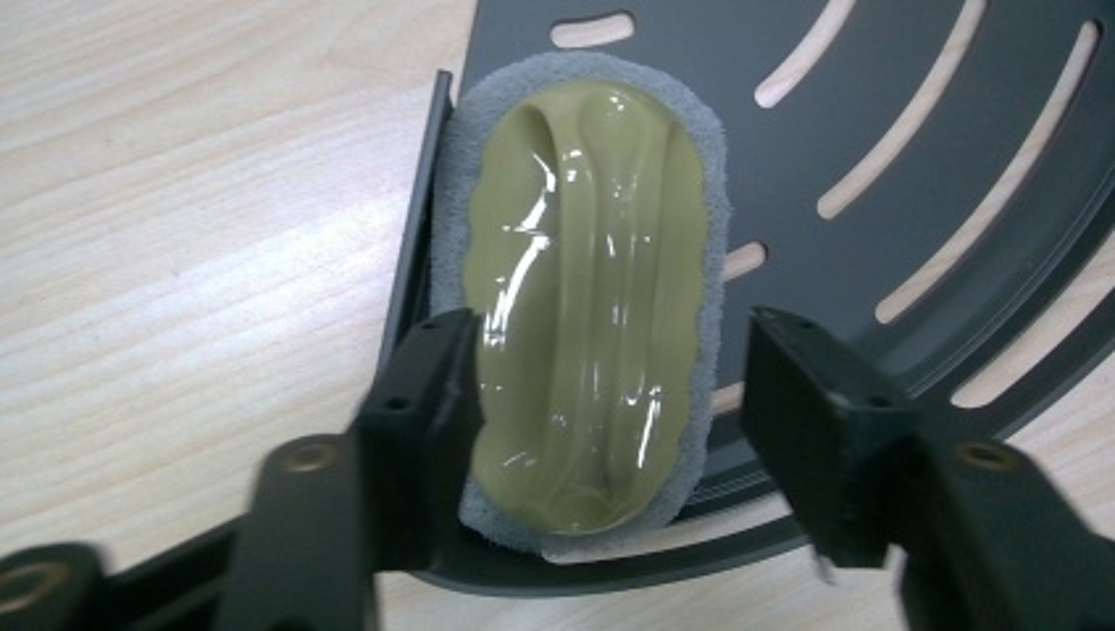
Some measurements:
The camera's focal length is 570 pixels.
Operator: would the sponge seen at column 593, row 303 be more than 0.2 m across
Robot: Nope
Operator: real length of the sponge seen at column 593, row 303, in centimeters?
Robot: 14.0 cm
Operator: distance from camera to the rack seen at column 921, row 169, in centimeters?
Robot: 18.4 cm
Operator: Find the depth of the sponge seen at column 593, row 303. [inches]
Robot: 5.4 in
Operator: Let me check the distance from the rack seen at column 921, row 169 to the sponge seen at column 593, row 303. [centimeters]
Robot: 12.8 cm
